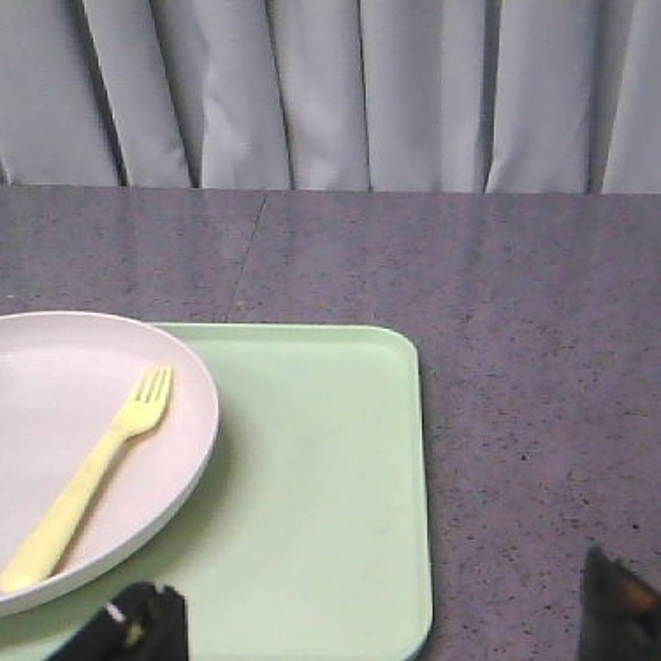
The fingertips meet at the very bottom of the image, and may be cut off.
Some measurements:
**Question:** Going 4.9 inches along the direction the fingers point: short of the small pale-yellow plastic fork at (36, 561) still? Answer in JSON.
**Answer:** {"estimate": true}

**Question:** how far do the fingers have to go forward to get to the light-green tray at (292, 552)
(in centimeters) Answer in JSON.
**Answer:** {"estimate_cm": 26.2}

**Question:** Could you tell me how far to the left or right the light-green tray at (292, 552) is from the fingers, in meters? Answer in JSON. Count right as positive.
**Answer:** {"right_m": -0.037}

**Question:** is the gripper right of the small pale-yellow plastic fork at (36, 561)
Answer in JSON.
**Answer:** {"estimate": true}

